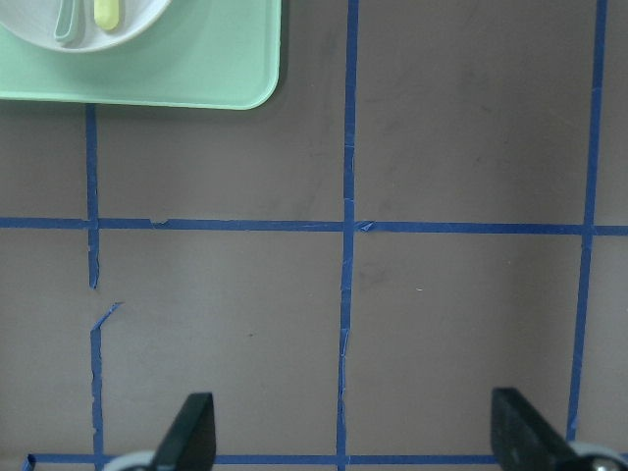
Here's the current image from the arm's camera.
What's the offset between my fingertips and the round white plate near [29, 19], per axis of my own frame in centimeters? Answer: left by 27.4 centimeters; up by 22.8 centimeters; forward by 27.1 centimeters
